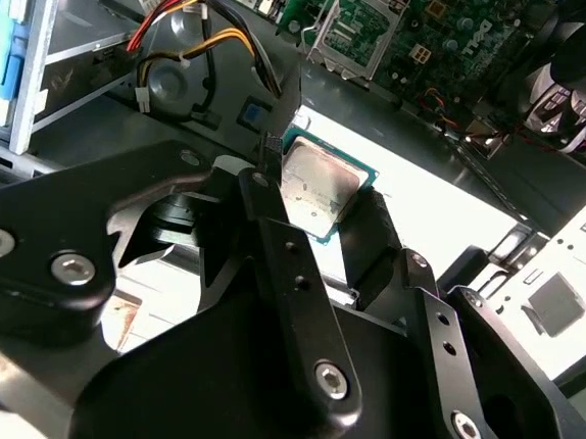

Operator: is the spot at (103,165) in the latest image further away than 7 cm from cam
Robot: yes
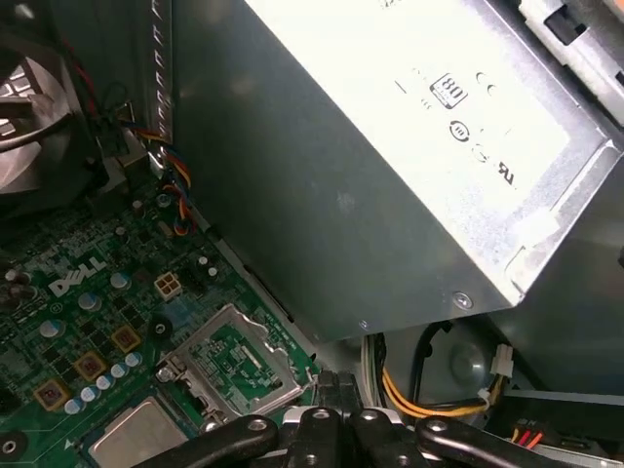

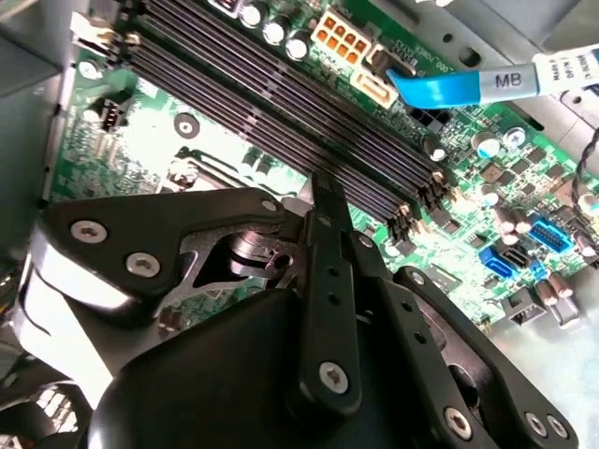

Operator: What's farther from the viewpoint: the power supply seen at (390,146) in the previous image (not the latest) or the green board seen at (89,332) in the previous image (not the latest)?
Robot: the green board
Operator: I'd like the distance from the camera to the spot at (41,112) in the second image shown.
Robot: 14 cm
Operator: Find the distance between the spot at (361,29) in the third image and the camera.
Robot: 13 cm
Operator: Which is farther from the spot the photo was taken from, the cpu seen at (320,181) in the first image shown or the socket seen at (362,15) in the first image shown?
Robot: the socket
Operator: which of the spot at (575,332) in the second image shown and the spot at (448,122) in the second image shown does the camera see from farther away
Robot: the spot at (575,332) in the second image shown
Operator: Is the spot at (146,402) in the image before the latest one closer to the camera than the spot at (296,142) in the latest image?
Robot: no
